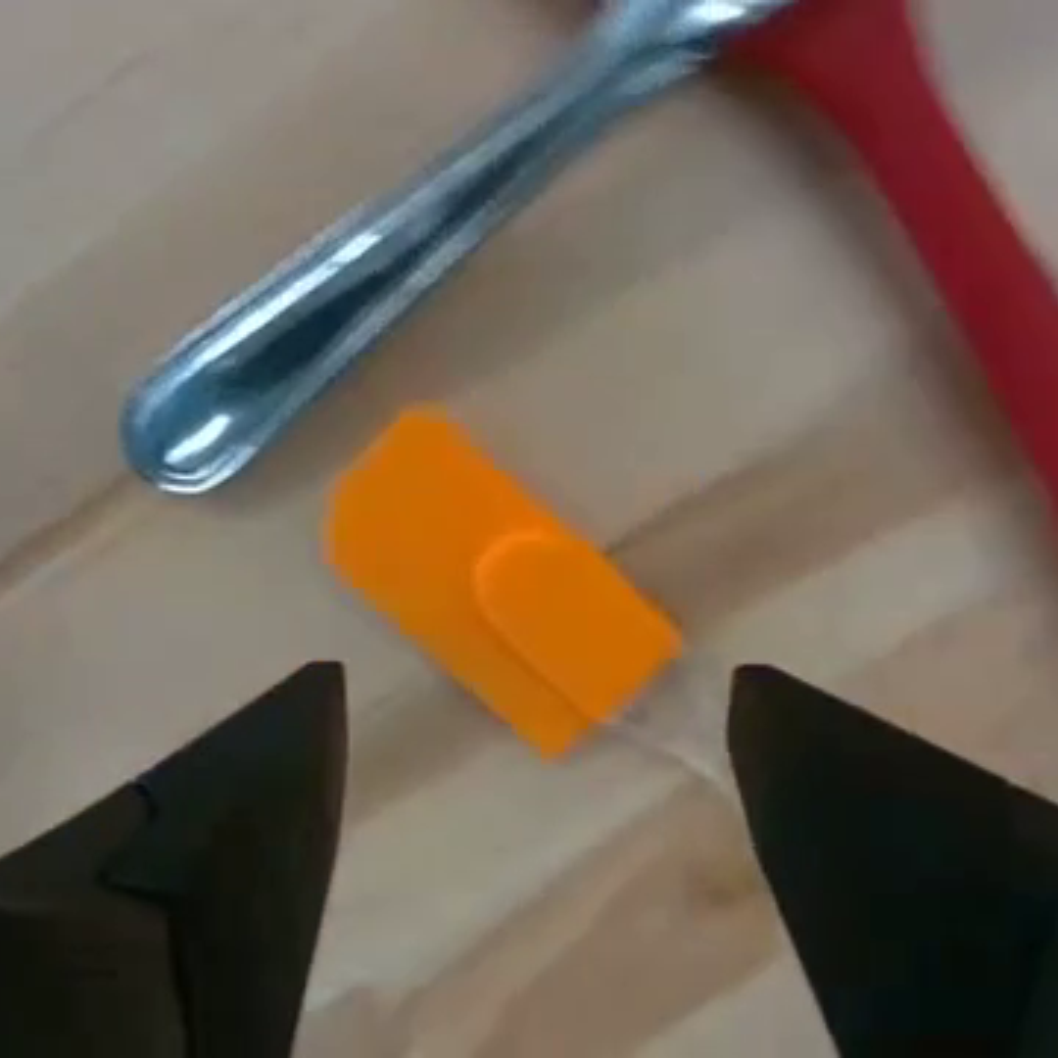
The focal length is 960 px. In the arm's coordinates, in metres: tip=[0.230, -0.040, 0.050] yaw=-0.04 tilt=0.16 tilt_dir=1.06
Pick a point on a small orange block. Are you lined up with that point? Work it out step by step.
Small orange block: at (492, 601)
Where the gripper would land: (498, 598)
Gap right in the picture ≈ -0.001 m
Gap up in the picture ≈ -0.001 m
Picture right, in the arm's axes = (cos(yaw), sin(yaw)) = (cos(-0.04), sin(-0.04)) = (0.999, -0.040)
Picture up, in the arm's axes = (-sin(yaw), cos(yaw)) = (0.040, 0.999)
Move = gap right * picture right + gap up * picture up = -0.001 * (0.999, -0.040) + (-0.001) * (0.040, 0.999) = (-0.001, -0.001) m
New position = tip + move = (0.230, -0.040) + (-0.001, -0.001) = (0.229, -0.041) m
Distance to move = sqrt((-0.001)^2 + (-0.001)^2) = 0.001 m
Lined up (within 0.02 m)? 0.001 < 0.02, so yes
